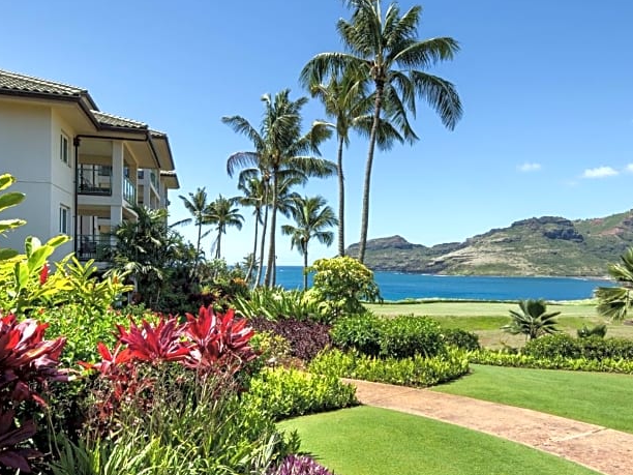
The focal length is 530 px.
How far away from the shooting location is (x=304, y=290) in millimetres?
15914

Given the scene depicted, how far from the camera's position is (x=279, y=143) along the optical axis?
109 ft

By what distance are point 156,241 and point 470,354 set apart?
38.1 feet

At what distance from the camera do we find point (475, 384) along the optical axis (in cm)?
916

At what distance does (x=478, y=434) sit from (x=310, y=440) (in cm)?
197

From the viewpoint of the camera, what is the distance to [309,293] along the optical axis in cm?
1493

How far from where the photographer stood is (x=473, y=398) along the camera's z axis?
26.8 ft

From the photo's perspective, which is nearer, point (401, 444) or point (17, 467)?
point (17, 467)

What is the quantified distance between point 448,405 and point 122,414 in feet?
16.8

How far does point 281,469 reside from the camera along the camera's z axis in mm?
3946

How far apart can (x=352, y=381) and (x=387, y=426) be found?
3.33 metres

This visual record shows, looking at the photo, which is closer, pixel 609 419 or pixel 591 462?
pixel 591 462

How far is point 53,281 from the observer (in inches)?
213

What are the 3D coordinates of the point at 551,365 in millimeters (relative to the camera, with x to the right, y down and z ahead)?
(5698, 3101, 12318)

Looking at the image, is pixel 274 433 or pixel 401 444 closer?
pixel 274 433

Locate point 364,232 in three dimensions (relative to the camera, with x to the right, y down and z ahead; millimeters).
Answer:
(2101, -220, 22730)

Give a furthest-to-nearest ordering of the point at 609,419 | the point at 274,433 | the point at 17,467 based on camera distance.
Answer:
the point at 609,419
the point at 274,433
the point at 17,467

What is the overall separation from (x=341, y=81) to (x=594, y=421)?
21044 millimetres

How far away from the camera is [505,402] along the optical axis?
26.1ft

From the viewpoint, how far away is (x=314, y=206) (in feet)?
176

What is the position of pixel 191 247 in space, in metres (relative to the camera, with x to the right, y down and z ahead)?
(-4.66, 0.40, 20.66)

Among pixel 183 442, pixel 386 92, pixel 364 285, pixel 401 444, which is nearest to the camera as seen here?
pixel 183 442

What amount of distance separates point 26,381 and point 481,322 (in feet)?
104
